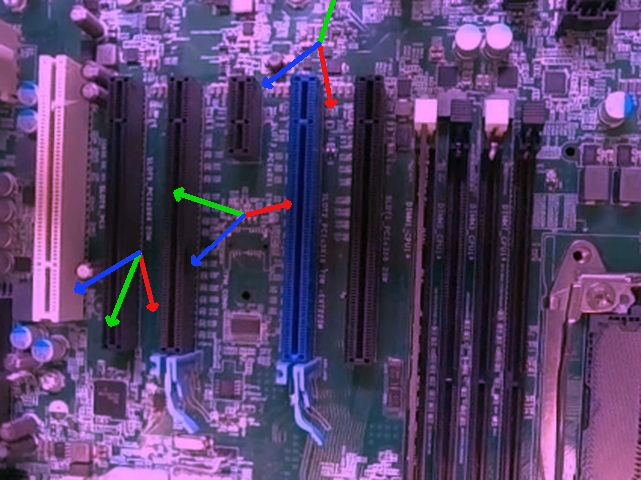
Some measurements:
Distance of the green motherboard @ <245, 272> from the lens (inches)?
7.9 inches.

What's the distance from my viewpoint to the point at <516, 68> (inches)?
7.4 inches.

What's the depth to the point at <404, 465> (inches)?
7.3 inches.

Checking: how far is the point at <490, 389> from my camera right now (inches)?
7.1 inches.

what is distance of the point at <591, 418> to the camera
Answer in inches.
6.9 inches.

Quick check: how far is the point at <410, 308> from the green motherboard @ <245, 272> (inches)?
2.2 inches.

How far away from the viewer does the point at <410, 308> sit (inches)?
7.4 inches.

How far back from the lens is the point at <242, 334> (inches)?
7.9 inches.

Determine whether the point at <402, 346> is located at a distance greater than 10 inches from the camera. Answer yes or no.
No.

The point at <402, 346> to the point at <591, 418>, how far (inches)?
2.5 inches.

